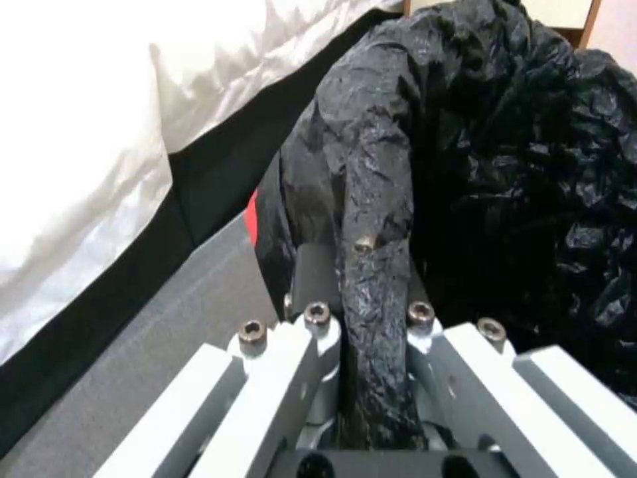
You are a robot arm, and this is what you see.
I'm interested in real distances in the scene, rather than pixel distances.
The spot at pixel (x=114, y=269) and the spot at pixel (x=290, y=103) are 32.4 centimeters apart.
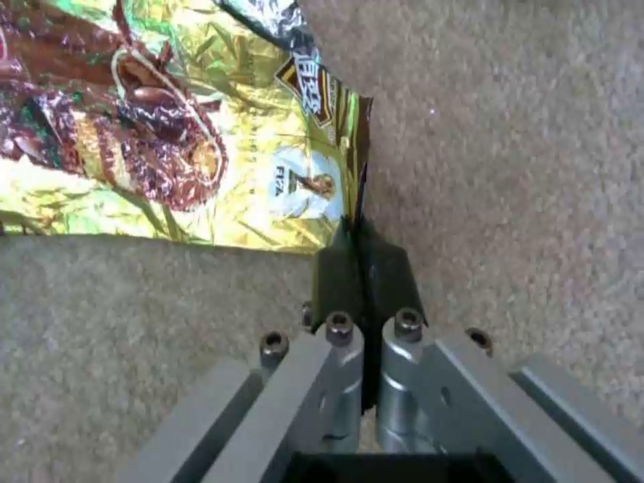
The spot at pixel (x=101, y=224) and the spot at pixel (x=110, y=366) are 4.2 centimeters apart.
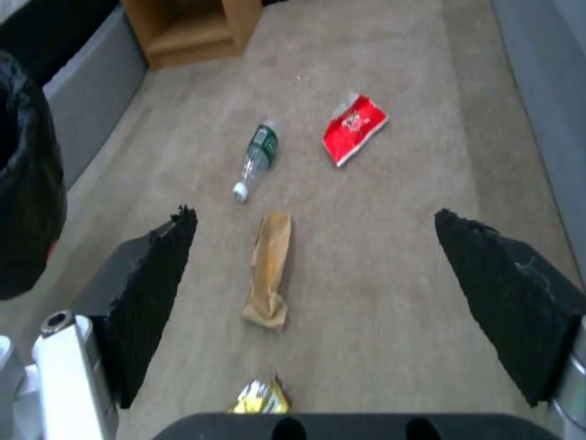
The spot at pixel (x=436, y=262) and the spot at pixel (x=223, y=46) are 91.0 centimeters apart.
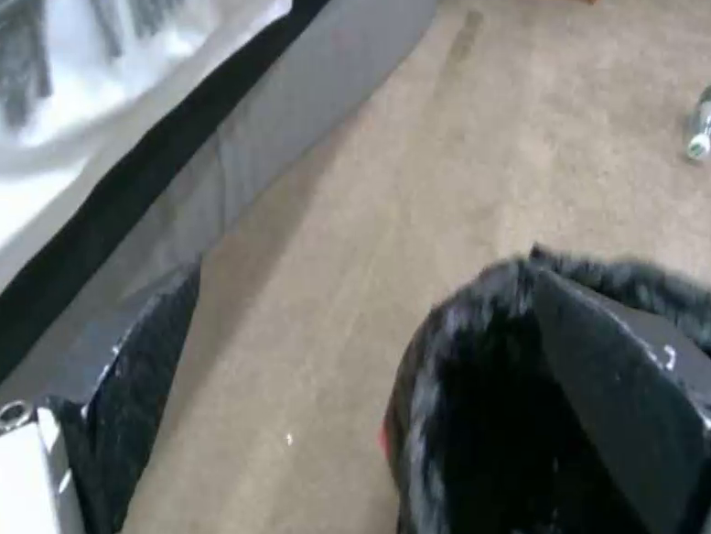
The spot at pixel (x=76, y=67) and the spot at pixel (x=232, y=498) are 35.6 centimeters apart.
